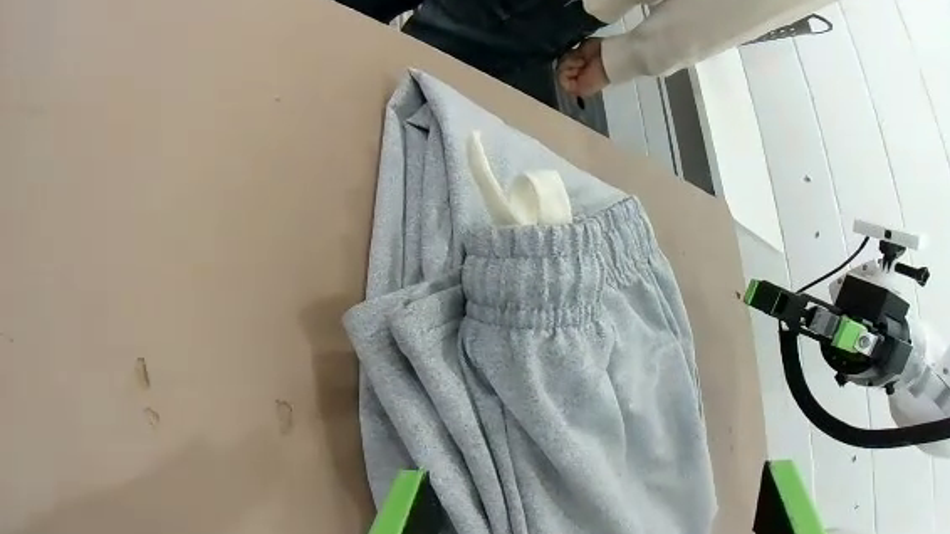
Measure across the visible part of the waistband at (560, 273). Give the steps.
True size ≈ 4.3 cm
Opposite edges: (551, 226), (571, 325)
Size in pixels = √((571 − 551)² + (325 − 226)²) = 101 px
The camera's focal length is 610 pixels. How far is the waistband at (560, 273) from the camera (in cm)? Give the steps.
Depth = focal length × true size ÷ size in pixels = 610 × 4.3 ÷ 101 = 26.0 cm
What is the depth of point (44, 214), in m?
0.133
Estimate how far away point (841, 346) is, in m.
0.447
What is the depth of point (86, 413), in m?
0.134
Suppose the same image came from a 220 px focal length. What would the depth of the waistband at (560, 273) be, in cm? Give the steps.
Depth = focal length × true size ÷ size in pixels = 220 × 4.3 ÷ 101 = 9.4 cm
